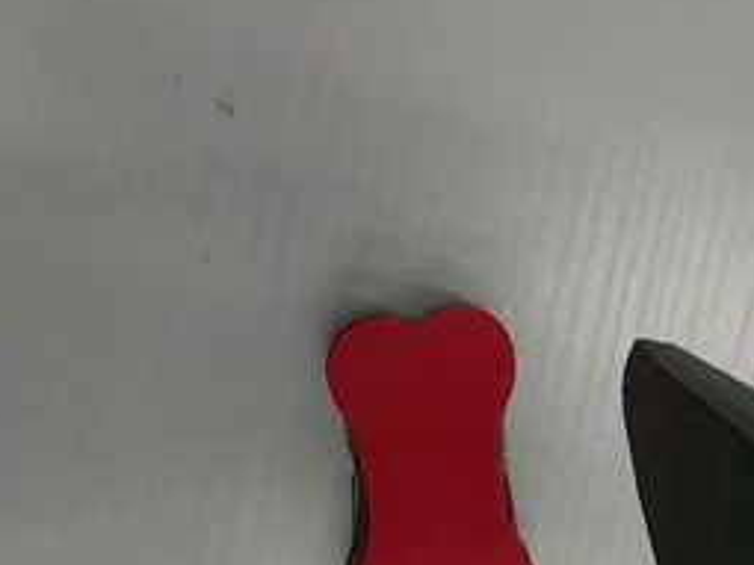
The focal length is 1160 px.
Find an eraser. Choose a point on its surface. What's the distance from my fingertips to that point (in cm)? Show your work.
Where the fingertips would meet: pixel (297, 368), depth ≈ 14.9 cm
Eraser: pixel (430, 480), depth ≈ 24.0 cm
Forward = object depth − fingertip depth = 24.0 − 14.9 = 9.1 cm
Right of the fingertips ≈ 2.6 cm
Down from the fingertips ≈ 3.4 cm
Straight-line distance = √(forward² + right² + down²) = √(9.1² + 2.6² + 3.4²) = 10.1 cm
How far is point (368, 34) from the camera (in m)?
0.251
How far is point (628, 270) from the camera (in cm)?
25.0
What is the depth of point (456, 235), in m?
0.252
